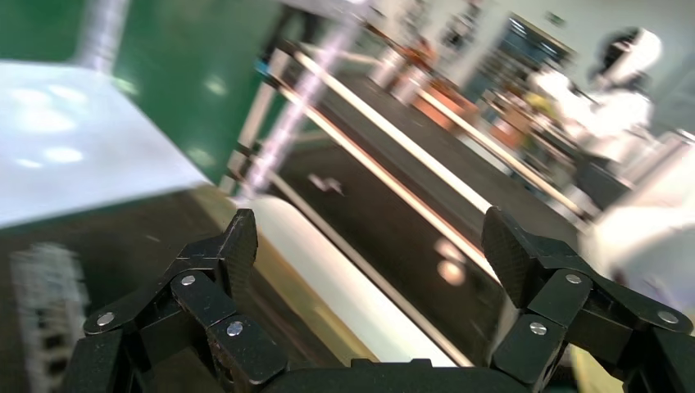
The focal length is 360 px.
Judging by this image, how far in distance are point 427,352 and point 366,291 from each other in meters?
0.123

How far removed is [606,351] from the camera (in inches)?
3.88

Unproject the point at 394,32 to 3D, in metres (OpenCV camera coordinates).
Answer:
(0.786, -2.870, 6.042)

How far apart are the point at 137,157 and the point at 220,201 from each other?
0.878ft

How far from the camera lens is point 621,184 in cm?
168.9

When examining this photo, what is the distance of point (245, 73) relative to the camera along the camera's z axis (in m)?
2.804

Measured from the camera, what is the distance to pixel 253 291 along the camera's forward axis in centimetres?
37.6

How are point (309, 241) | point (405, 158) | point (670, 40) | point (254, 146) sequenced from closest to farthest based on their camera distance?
point (309, 241)
point (405, 158)
point (254, 146)
point (670, 40)

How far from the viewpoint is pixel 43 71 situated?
0.653 m

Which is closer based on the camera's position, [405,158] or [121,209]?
[121,209]

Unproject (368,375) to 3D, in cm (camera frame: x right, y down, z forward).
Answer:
(0.4, 3.4, 7.0)

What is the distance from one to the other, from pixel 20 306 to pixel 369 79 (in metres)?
1.363

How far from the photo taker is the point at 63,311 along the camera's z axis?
282 millimetres

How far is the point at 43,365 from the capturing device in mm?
252

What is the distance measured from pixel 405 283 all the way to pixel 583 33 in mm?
5016

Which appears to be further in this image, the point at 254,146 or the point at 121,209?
the point at 254,146

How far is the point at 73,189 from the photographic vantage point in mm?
487

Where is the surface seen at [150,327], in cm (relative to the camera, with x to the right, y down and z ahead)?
(-5.3, 3.4, 9.4)

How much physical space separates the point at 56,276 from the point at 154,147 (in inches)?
15.87

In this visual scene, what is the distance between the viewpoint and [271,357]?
0.251ft

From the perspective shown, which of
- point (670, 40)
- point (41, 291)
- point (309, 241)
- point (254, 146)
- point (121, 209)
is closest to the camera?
point (41, 291)

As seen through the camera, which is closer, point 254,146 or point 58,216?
point 58,216

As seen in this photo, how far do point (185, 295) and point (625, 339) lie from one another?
12.0 centimetres
